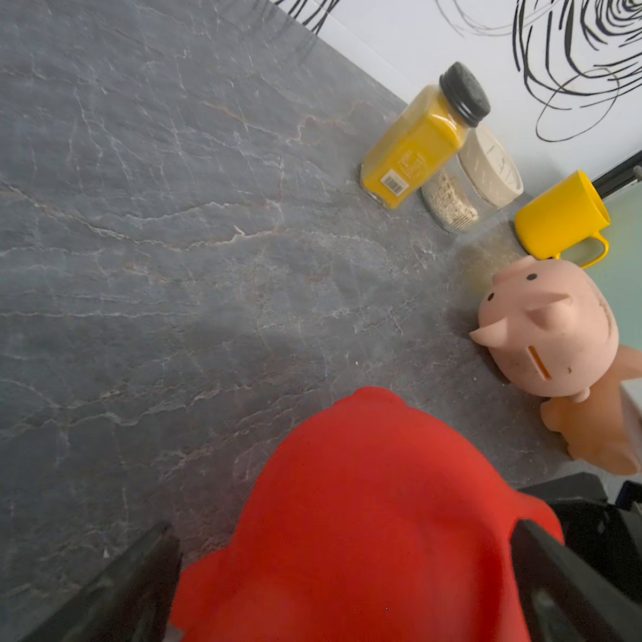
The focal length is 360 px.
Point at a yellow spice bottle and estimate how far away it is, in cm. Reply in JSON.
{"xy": [427, 135], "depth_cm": 27.3}
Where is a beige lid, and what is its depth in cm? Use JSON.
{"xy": [483, 157], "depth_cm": 33.0}
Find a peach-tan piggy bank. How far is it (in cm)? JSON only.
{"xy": [590, 424], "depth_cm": 32.3}
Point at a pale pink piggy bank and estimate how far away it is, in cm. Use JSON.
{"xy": [548, 328], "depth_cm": 27.8}
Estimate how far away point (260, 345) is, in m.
0.20
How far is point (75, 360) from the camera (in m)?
0.14
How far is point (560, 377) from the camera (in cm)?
29.0
